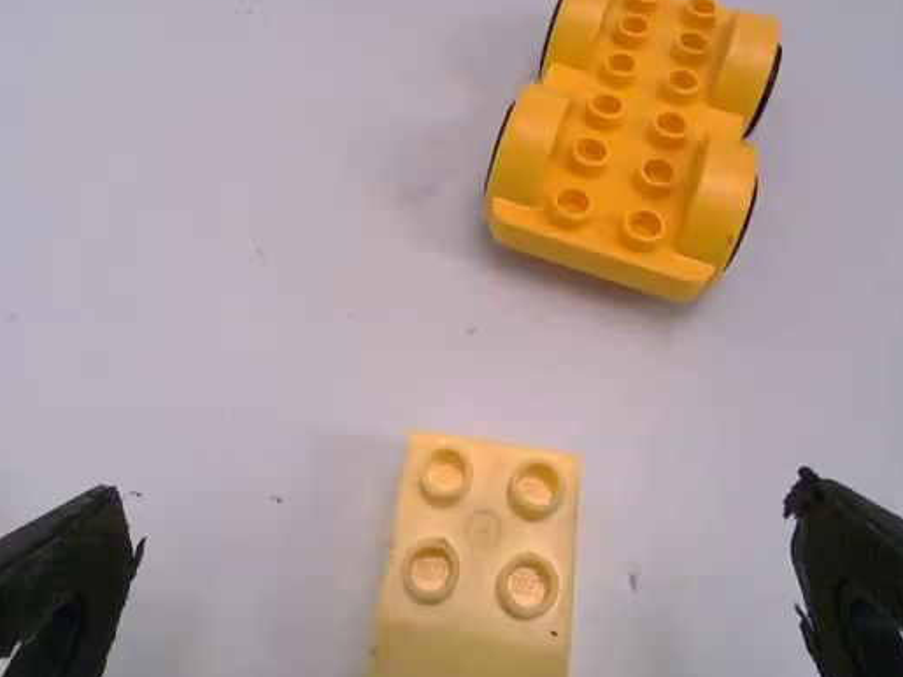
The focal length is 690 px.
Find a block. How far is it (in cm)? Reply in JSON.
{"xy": [477, 591], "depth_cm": 11.0}
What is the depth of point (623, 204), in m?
0.157
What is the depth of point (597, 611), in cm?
13.1
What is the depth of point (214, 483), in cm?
14.0
